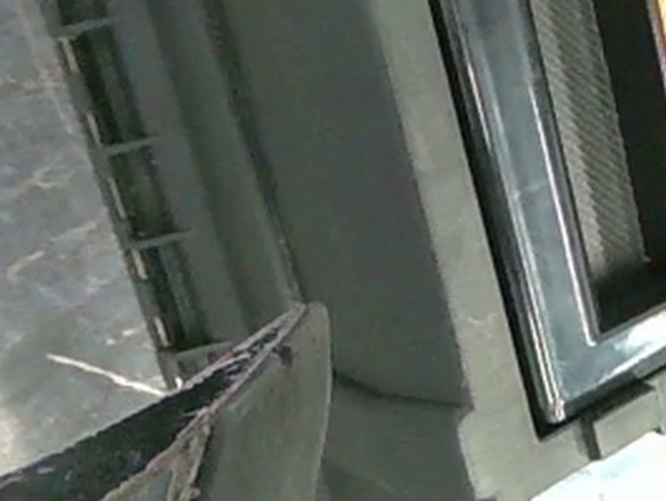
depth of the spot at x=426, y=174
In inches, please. 7.3 in.
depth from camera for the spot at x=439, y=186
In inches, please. 7.4 in.
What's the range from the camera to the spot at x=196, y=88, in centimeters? 22.8 cm.
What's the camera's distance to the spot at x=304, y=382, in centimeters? 13.6 cm.
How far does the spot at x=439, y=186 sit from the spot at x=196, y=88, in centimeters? 6.9 cm.
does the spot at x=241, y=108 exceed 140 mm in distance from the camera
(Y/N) Y.
